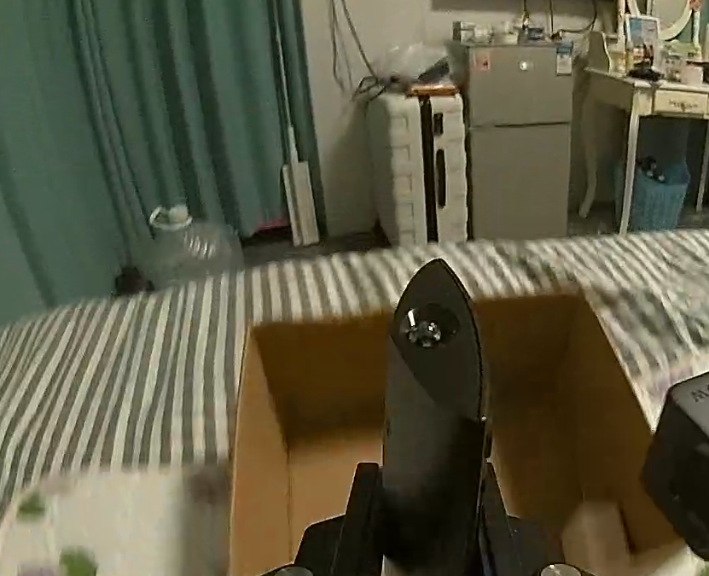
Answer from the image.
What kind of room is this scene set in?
A bedroom
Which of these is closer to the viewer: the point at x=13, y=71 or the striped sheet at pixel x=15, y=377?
striped sheet at pixel x=15, y=377
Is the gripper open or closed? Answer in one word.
Closed
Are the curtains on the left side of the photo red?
No, they are teal green.
